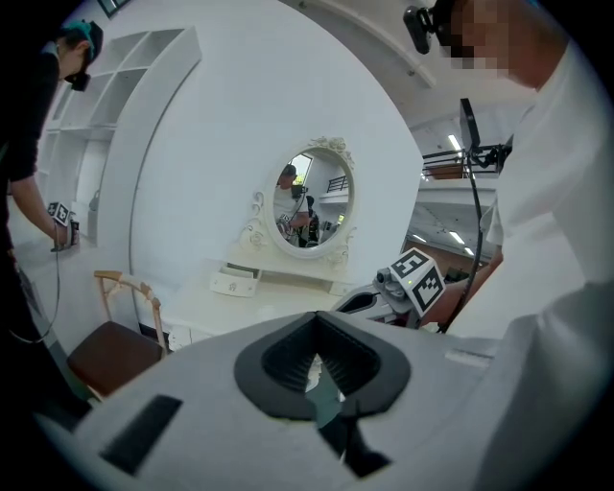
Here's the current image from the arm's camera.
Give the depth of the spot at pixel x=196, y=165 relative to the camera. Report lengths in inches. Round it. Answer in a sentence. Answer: The spot at pixel x=196, y=165 sits 24 in from the camera.
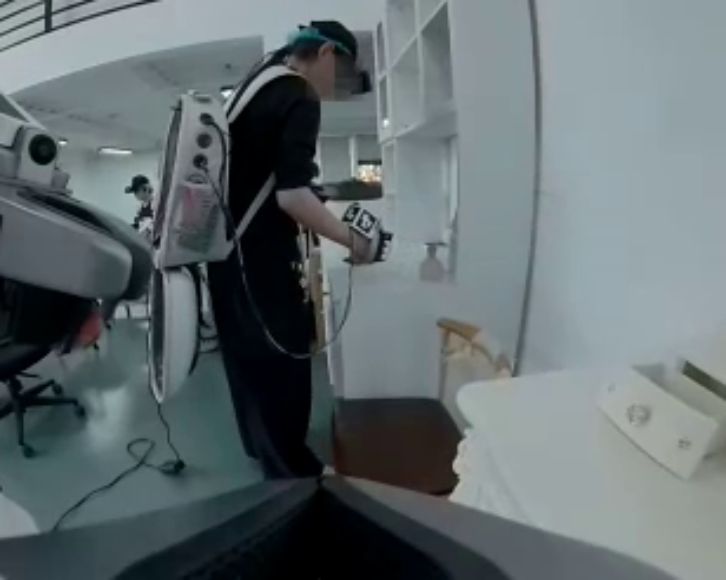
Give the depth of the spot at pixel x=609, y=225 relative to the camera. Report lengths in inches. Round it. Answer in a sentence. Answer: The spot at pixel x=609, y=225 sits 32 in from the camera.
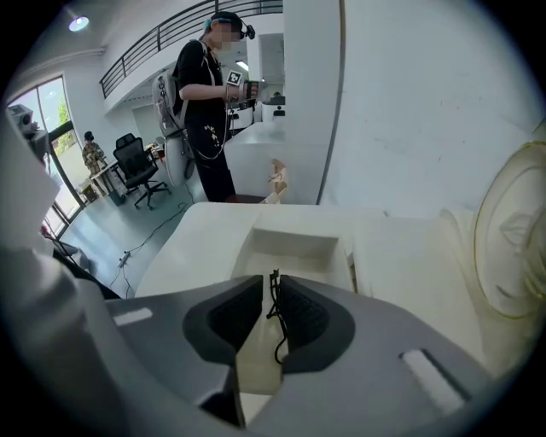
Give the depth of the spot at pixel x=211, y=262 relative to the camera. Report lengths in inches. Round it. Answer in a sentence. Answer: The spot at pixel x=211, y=262 sits 8 in from the camera.
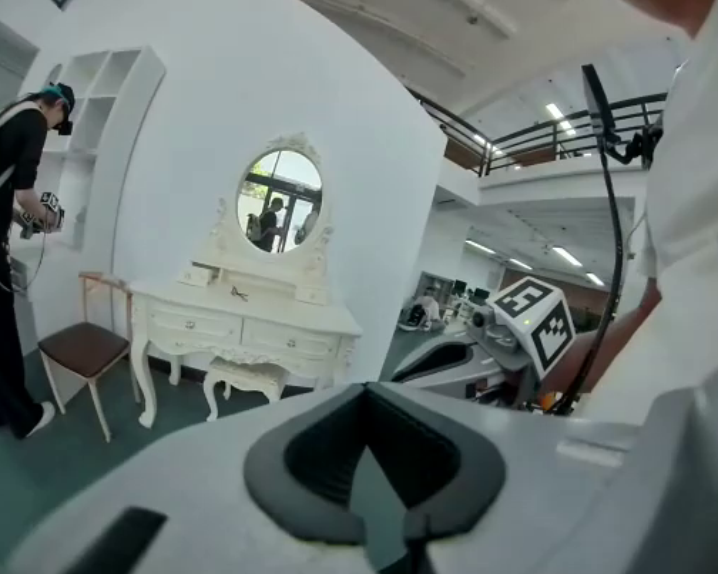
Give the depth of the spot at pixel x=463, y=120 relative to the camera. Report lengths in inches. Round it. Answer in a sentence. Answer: The spot at pixel x=463, y=120 sits 131 in from the camera.
